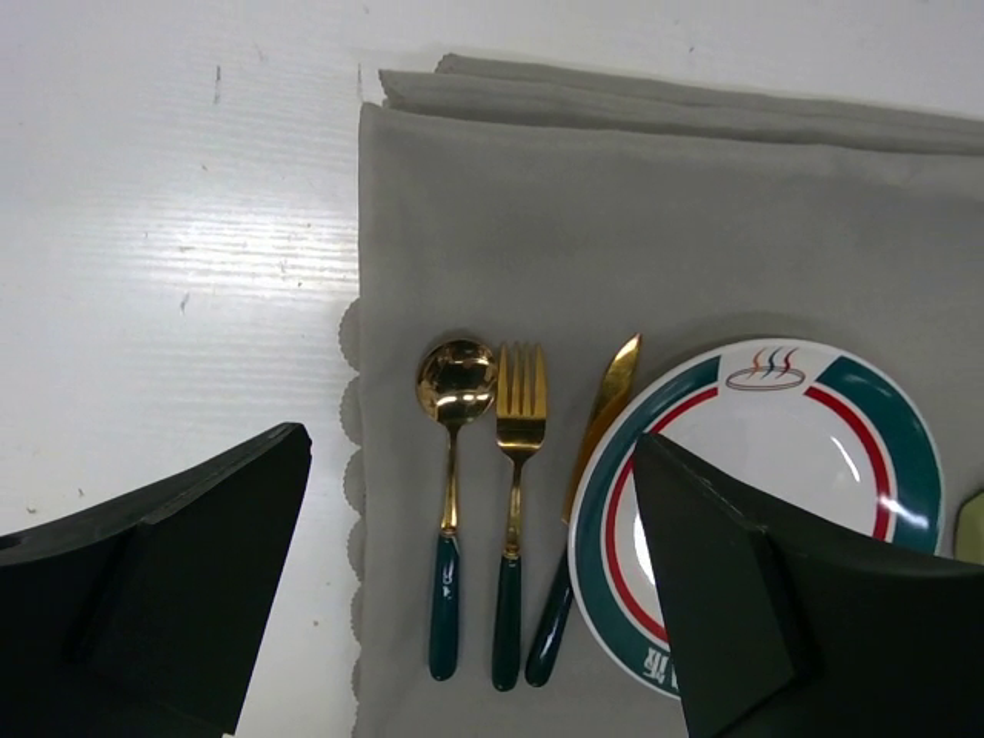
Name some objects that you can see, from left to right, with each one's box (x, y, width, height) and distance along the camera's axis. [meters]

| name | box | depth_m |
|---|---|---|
| gray cloth | [357, 57, 627, 681] | 0.279 |
| gold spoon | [417, 340, 81, 341] | 0.280 |
| gold fork | [492, 344, 55, 348] | 0.290 |
| gold knife | [524, 334, 117, 353] | 0.305 |
| white and green plate | [569, 338, 373, 358] | 0.315 |
| light green object | [955, 492, 29, 72] | 0.332 |

